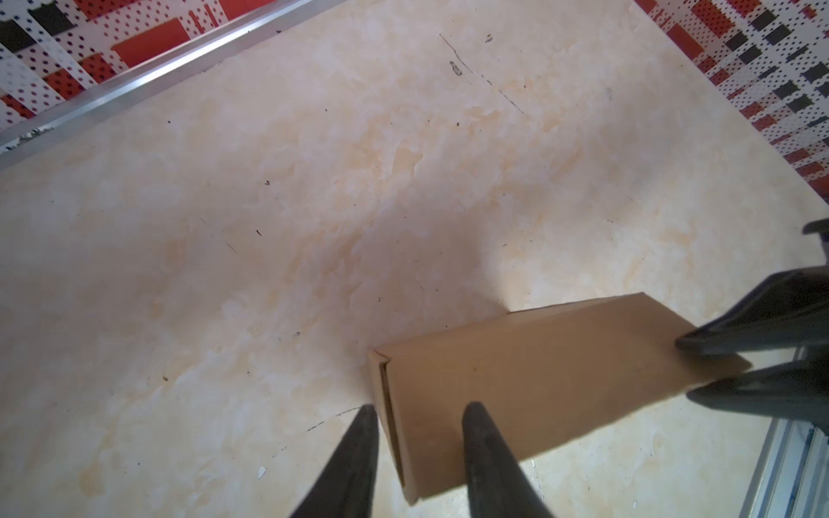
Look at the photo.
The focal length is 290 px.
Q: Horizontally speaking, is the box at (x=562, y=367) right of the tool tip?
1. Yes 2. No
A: 1
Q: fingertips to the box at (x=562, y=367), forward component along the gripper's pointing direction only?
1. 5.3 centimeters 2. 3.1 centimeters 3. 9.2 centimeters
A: 2
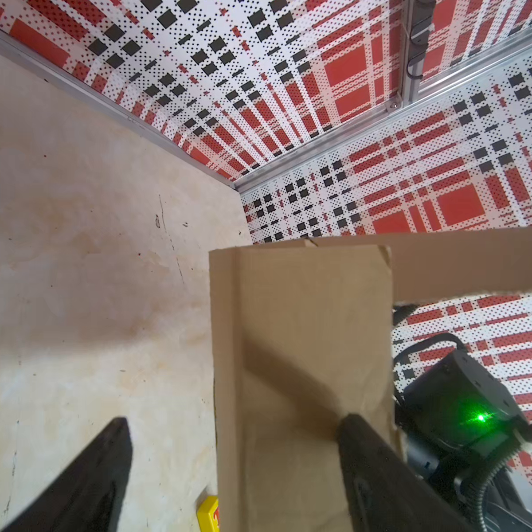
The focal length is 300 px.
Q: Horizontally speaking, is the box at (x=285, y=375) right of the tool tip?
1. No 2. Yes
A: 2
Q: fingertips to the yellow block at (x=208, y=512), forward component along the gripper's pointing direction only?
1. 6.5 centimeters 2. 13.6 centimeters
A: 2
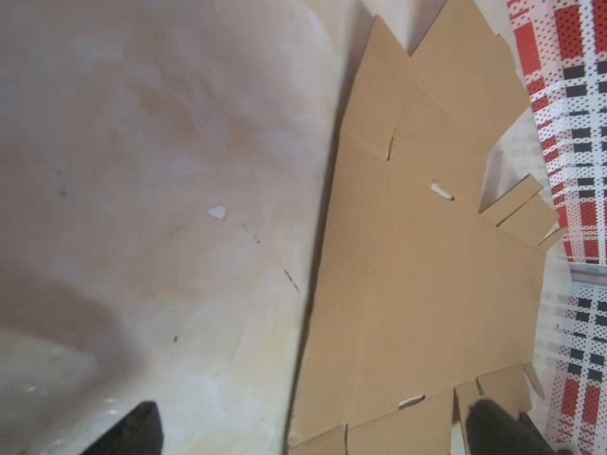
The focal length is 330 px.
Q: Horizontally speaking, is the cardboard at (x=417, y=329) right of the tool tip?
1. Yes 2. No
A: 1
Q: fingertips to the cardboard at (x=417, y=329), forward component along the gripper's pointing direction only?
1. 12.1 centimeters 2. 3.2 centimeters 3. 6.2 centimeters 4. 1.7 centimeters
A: 1
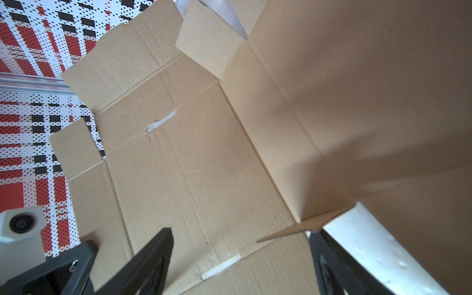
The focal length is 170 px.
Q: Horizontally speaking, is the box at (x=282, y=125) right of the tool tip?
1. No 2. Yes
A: 2
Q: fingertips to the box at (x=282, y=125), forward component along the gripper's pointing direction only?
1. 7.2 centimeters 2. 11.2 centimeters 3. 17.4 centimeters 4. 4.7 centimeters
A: 1
